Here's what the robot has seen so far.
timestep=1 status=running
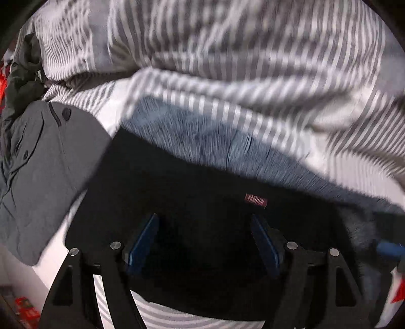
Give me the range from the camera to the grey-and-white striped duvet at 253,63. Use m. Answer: 0.152 m
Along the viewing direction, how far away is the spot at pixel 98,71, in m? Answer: 0.199 m
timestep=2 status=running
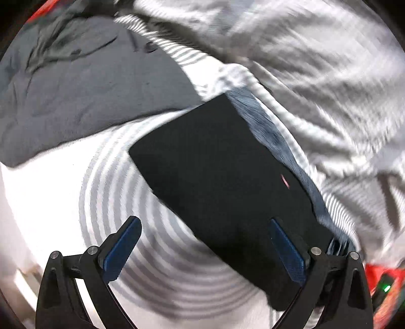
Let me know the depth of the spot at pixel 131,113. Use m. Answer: 0.182 m
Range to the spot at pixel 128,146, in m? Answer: 0.177 m
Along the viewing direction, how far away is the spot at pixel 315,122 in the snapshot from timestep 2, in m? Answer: 0.231 m
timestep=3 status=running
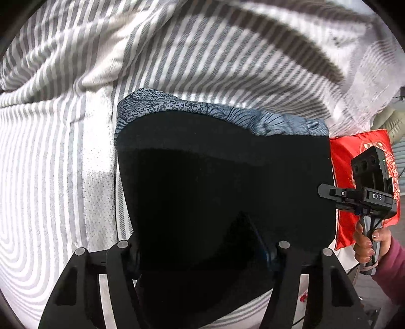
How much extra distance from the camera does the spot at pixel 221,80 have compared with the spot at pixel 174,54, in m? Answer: 0.043 m
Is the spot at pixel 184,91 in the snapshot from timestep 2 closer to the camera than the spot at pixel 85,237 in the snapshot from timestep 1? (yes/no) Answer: no
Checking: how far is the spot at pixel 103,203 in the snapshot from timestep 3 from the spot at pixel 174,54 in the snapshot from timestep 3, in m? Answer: 0.195 m
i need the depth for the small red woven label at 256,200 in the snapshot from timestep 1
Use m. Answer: 0.141 m
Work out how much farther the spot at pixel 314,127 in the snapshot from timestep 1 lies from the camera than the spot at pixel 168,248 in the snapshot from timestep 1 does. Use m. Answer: 0.055 m
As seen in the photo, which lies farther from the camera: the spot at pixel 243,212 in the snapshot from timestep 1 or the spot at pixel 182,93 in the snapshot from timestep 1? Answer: the spot at pixel 182,93 in the snapshot from timestep 1
